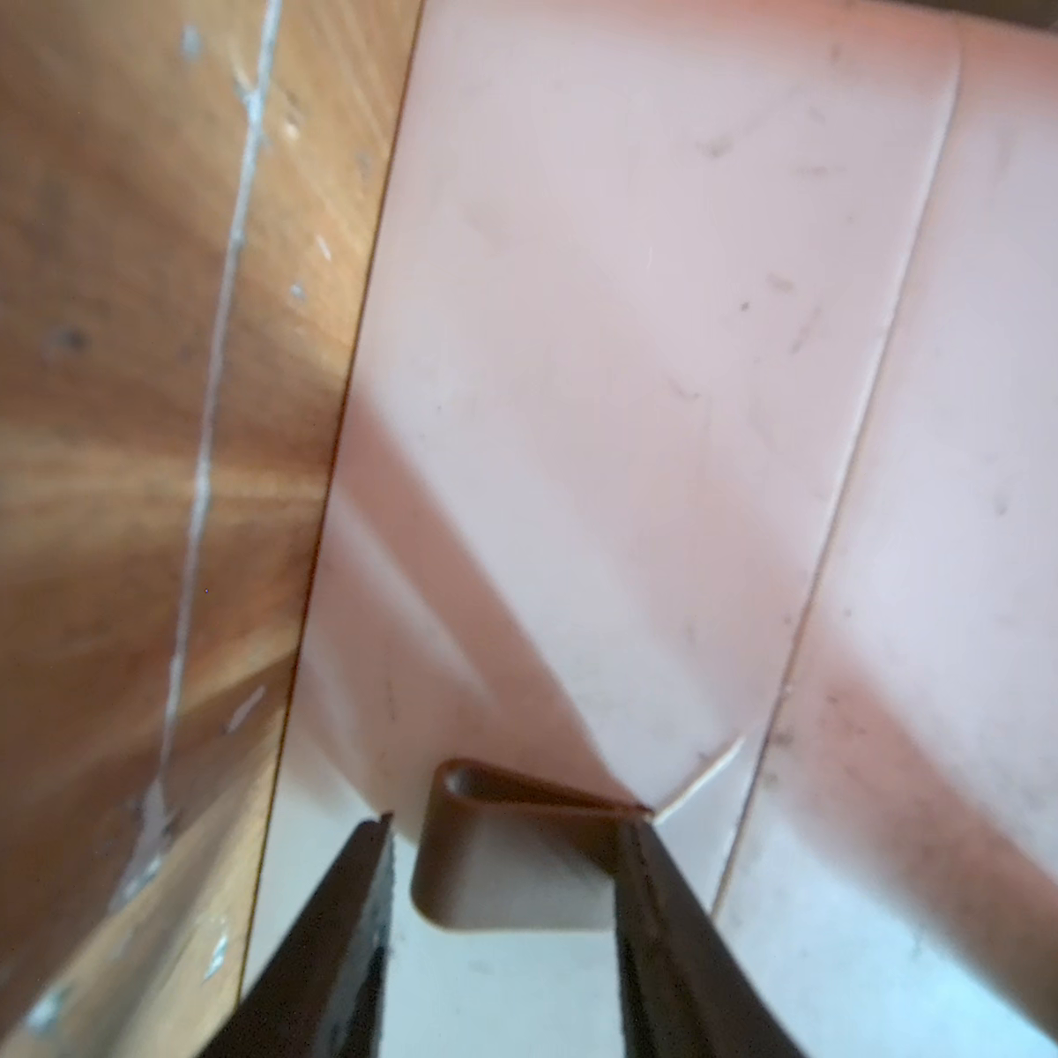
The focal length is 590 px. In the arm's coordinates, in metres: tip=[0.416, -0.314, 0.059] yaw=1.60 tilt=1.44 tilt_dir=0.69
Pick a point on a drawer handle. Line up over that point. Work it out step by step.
Drawer handle: at (510, 882)
Going straight down, the gripper lands at: (494, 847)
Offset right in the picture ≈ -0.002 m
Offset up in the picture ≈ 0.008 m, after correcting for the viewing angle (in raw pixels, the point is below the landing spot)
Picture right, in the arm's axes = (cos(yaw), sin(yaw)) = (cos(1.60), sin(1.60)) = (-0.029, 1.000)
Picture up, in the arm's axes = (-sin(yaw), cos(yaw)) = (-1.000, -0.029)
Move = offset right × picture right + offset up × picture up = -0.002 × (-0.029, 1.000) + 0.008 × (-1.000, -0.029) = (-0.008, -0.002) m
Target = tip + move = (0.416, -0.314) + (-0.008, -0.002) = (0.408, -0.316) m
Distance to move = √((-0.008)² + (-0.002)²) = 0.008 m
Already lined up (within 0.02 m)? 0.008 < 0.02, so yes
